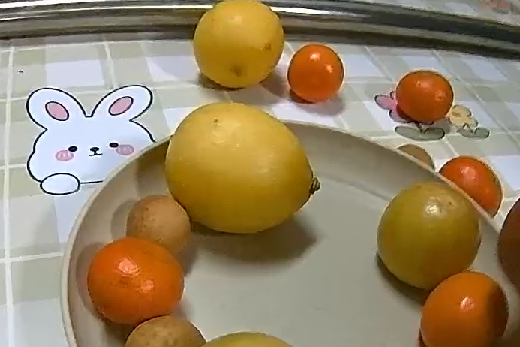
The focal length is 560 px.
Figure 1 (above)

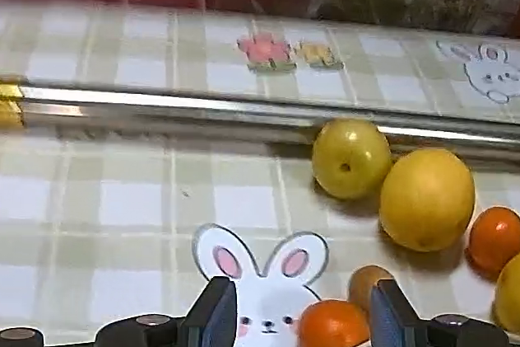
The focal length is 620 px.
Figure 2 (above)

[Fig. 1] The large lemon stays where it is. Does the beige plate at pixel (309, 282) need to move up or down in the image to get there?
up
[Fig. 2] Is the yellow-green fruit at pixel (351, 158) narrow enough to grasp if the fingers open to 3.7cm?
nope
